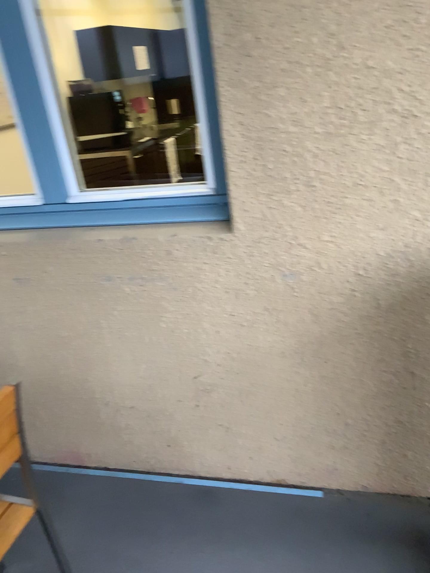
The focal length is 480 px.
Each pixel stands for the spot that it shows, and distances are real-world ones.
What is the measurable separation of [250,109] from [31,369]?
1.28m

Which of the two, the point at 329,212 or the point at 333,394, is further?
the point at 333,394

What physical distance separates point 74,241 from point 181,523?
1047mm

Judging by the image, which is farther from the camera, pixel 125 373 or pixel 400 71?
pixel 125 373

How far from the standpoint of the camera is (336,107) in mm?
1179

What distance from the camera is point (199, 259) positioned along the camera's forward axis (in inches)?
57.4

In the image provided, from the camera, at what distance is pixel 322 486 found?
171 cm

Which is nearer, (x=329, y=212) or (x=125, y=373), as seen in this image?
(x=329, y=212)

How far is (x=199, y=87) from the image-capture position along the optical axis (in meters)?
1.42

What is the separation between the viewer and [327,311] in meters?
1.43

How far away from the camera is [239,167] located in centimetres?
130

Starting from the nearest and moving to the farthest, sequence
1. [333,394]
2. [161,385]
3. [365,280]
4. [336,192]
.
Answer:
1. [336,192]
2. [365,280]
3. [333,394]
4. [161,385]

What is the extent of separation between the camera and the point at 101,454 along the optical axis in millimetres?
1947

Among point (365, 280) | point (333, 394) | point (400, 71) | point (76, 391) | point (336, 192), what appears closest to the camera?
point (400, 71)

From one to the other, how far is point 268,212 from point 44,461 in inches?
58.3

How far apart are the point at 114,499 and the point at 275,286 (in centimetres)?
106

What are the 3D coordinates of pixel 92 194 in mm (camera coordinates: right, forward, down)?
(-423, 1647, -296)

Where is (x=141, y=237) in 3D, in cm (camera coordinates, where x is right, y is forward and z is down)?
(-23, 148, -13)

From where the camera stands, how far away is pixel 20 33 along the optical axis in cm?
145

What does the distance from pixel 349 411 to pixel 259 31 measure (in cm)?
116

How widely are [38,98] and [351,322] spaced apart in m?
1.21

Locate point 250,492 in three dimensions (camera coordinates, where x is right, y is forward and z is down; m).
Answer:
(0.14, 1.75, 0.78)

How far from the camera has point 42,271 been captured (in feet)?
5.38
